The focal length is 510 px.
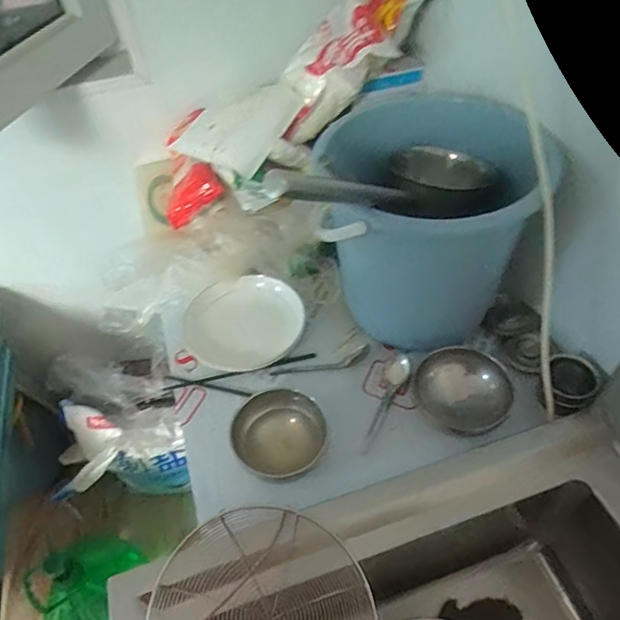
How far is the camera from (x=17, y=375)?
1.346 meters

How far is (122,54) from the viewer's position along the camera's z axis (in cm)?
108.1

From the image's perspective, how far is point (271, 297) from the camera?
87.5 centimetres

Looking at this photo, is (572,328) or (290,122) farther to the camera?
(290,122)

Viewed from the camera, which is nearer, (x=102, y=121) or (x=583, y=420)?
(x=583, y=420)

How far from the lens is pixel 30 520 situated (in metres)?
1.411

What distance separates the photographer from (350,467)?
0.715 m

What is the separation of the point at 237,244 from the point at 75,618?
813 mm

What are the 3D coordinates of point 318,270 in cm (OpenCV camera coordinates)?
(1.7, -7.3, 94.6)

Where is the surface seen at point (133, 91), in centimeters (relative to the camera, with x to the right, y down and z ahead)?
(-37.3, -46.2, 108.3)

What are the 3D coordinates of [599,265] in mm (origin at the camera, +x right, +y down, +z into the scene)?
(411, -63, 727)

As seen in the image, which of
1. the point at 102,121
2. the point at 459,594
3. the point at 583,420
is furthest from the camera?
the point at 102,121

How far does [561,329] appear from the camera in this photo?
76.6 centimetres

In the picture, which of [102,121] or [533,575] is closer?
[533,575]

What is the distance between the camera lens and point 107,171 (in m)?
1.243

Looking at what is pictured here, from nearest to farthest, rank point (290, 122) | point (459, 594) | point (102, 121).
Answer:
point (459, 594), point (290, 122), point (102, 121)

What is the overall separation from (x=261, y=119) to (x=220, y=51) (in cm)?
37.9

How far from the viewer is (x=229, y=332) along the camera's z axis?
877 mm

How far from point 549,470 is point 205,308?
60.0cm

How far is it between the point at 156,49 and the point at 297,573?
1.043 meters

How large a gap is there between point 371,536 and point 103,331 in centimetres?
103.0

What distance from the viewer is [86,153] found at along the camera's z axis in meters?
1.170

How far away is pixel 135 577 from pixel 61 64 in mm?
882
